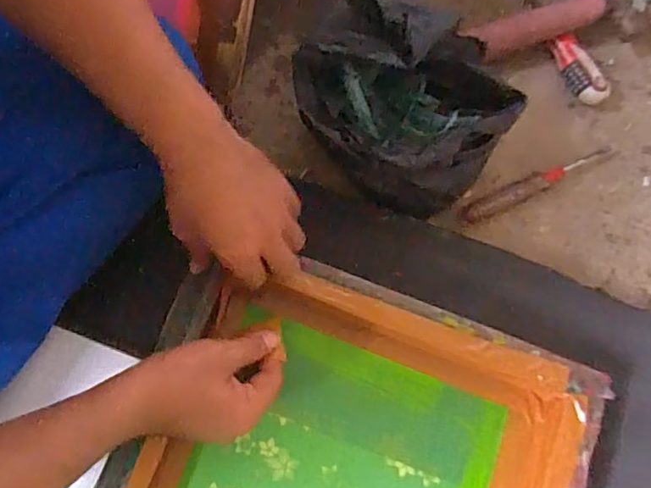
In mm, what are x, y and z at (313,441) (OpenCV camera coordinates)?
(-13, 172, 500)

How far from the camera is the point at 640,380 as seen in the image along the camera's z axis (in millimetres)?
536

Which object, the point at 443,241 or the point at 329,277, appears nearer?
the point at 329,277

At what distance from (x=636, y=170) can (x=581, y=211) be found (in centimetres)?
7.2

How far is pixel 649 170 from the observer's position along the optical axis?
607 millimetres

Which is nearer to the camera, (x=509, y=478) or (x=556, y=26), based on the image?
(x=509, y=478)

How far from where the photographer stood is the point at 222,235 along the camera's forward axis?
0.416 m

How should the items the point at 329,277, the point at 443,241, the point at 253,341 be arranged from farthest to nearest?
the point at 443,241, the point at 329,277, the point at 253,341

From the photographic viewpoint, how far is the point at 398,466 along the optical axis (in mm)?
503

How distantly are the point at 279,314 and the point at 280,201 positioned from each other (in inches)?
5.04

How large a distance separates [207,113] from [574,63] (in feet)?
1.325

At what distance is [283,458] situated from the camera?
0.492 m

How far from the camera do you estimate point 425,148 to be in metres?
0.490

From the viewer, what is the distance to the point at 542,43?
2.014ft

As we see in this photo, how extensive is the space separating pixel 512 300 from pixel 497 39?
0.262 meters

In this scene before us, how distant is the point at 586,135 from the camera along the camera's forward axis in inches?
24.03

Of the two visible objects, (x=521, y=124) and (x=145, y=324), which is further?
(x=521, y=124)

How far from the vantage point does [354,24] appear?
0.443 m

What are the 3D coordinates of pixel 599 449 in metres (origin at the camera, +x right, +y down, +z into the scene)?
(0.233, 0.177, 0.530)

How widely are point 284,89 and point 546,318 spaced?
33.6 centimetres

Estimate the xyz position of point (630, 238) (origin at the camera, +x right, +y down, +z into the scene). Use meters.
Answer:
(0.289, -0.006, 0.588)

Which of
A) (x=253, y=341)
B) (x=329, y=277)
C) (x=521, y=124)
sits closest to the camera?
(x=253, y=341)

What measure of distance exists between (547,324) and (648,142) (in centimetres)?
22.3
